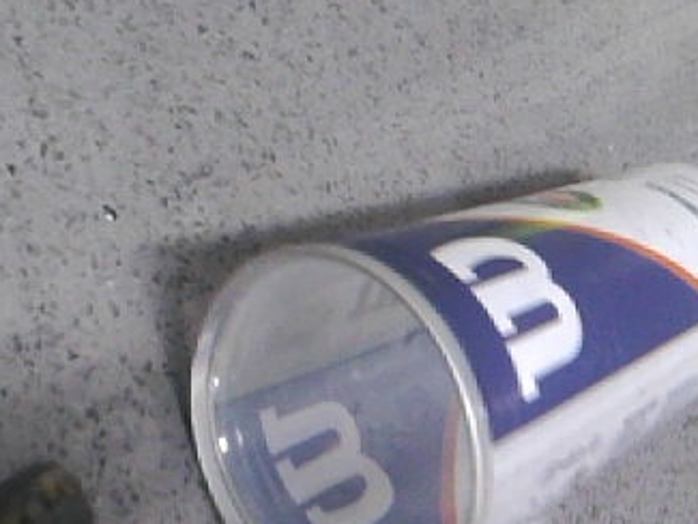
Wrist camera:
Find the depth of the point at [561, 48].
Relative to the camera, the point at [561, 48] sits at a depth of 410 millimetres.
closer to camera: the point at [516, 69] or the point at [333, 67]?
The point at [516, 69] and the point at [333, 67] differ in depth, and the closer of them is the point at [333, 67].
The point at [385, 65] is further than the point at [617, 254] by how much?
The point at [385, 65] is more remote from the camera than the point at [617, 254] by 76 millimetres.
Tell me if the point at [104, 336] is farther away than the point at [267, 16]. Yes or no?
No.
Quick check: how far is the point at [617, 254] from the point at [385, 65]?
Going straight from the point at [617, 254] to the point at [385, 65] covers 109 millimetres.
